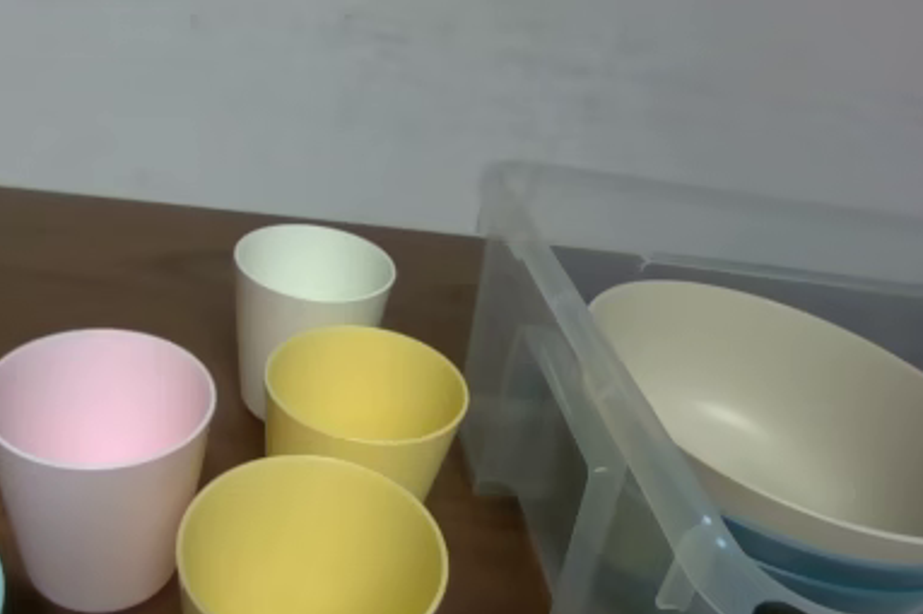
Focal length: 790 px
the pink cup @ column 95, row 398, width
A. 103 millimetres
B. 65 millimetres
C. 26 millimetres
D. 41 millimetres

B

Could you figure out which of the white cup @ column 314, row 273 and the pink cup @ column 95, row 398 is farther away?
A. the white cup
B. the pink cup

A

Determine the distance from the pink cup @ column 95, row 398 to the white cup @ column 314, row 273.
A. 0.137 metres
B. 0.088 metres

A

